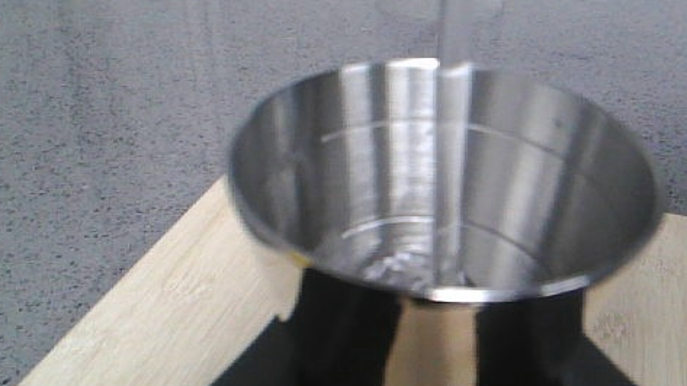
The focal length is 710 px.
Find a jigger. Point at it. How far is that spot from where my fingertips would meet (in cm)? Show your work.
Where the fingertips would meet: pixel (419, 325), depth ≈ 11.6 cm
Jigger: pixel (423, 372), depth ≈ 6.3 cm
Forward = object depth - fingertip depth = 6.3 - 11.6 = -5.3 cm
Right of the fingertips ≈ 0.1 cm
Down from the fingertips ≈ -1.1 cm
Distance = sqrt(forward^2 + right^2 + down^2) = sqrt((-5.3)^2 + 0.1^2 + (-1.1)^2) = 5.4 cm
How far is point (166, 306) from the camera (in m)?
0.276
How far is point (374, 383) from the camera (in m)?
0.067
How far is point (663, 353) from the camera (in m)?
0.266
